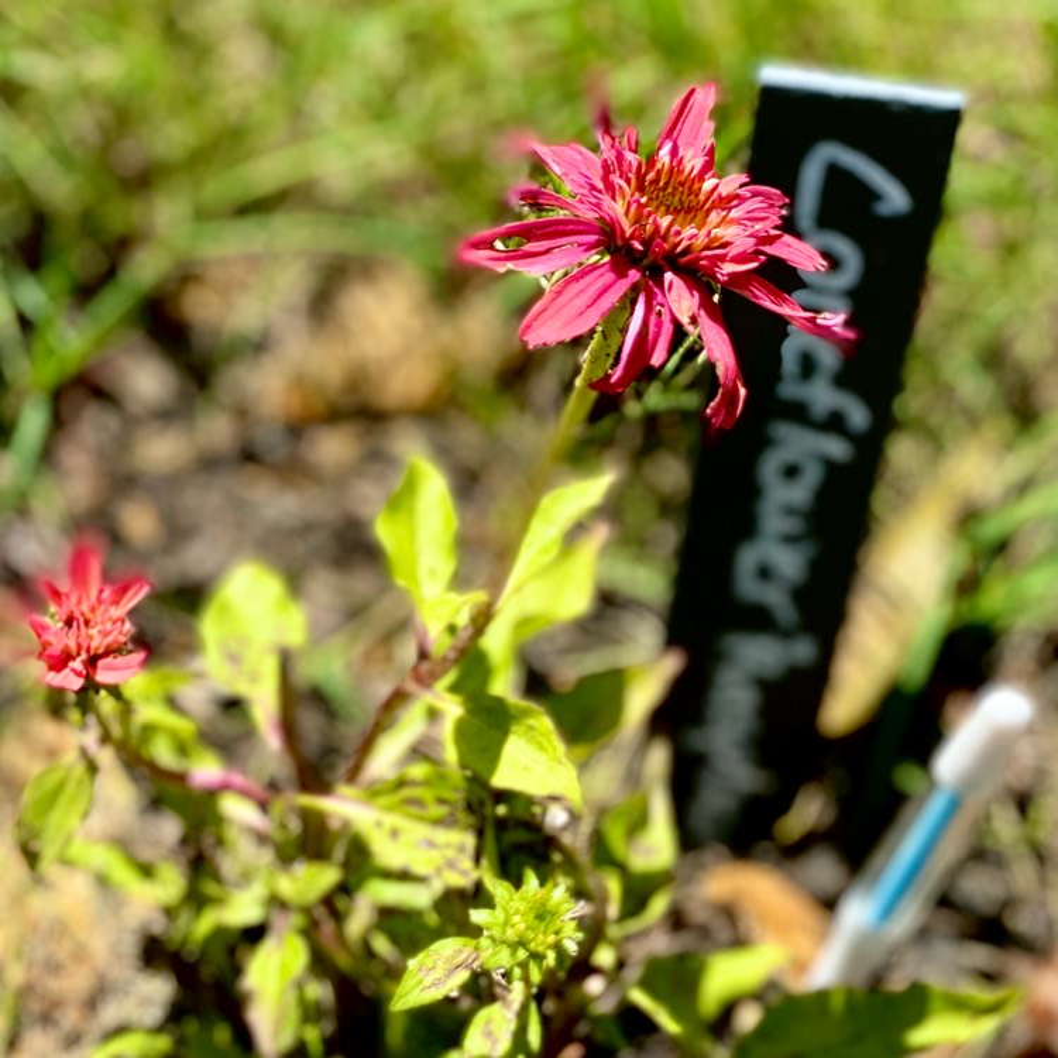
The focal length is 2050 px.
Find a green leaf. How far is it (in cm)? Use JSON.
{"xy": [251, 638], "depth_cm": 43.9}
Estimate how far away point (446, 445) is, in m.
0.62
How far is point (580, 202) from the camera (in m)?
0.34
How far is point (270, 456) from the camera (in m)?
0.60
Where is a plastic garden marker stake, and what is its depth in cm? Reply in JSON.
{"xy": [797, 445], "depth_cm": 45.6}
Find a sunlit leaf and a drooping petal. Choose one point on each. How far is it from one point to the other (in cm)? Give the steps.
Sunlit leaf: pixel (422, 540), depth ≈ 40.1 cm
Drooping petal: pixel (711, 343), depth ≈ 33.2 cm
Gap in the image plane ≈ 6.0 cm
Depth gap = 40.1 - 33.2 = 6.9 cm
Distance = √(gap in the image plane² + depth gap²) = √(6.0² + 6.9²) = 9.1 cm
